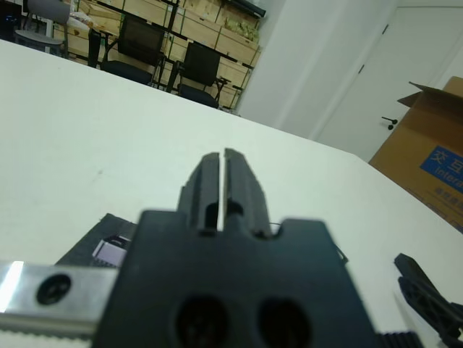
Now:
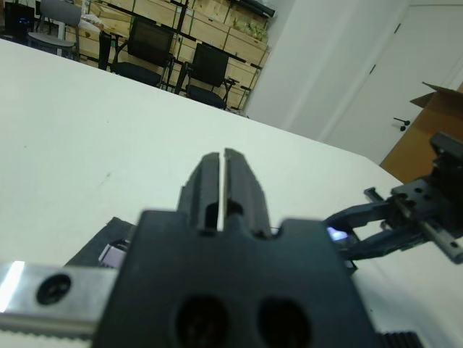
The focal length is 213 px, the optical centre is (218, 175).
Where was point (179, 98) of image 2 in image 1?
[171, 96]
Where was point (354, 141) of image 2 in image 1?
[343, 140]
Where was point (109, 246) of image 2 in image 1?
[103, 241]
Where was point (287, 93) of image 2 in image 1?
[278, 93]
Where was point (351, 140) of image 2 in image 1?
[341, 139]
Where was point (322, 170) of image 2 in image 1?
[313, 168]
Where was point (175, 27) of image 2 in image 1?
[166, 26]
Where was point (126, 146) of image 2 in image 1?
[118, 144]
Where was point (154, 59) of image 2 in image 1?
[145, 57]
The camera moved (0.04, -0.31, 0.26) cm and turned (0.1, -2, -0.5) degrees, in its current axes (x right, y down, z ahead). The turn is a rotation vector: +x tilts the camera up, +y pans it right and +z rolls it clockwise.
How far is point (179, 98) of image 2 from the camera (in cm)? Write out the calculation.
Match in image 1: (171, 96)
Lens distortion: small
Without the rotation = (171, 96) rotated by (-0.1, 2, 0.5) degrees = (179, 97)
Disparity in y = 97 - 98 = -1 px, too small to triangulate
Estimated depth ≈ 63.1 cm
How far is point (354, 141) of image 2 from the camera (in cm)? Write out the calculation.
Match in image 1: (343, 140)
Lens distortion: small
Without the rotation = (343, 140) rotated by (-0.1, 2, 0.5) degrees = (353, 141)
Disparity in x = 353 - 354 = -1 px, too small to triangulate
Estimated depth ≈ 261.5 cm
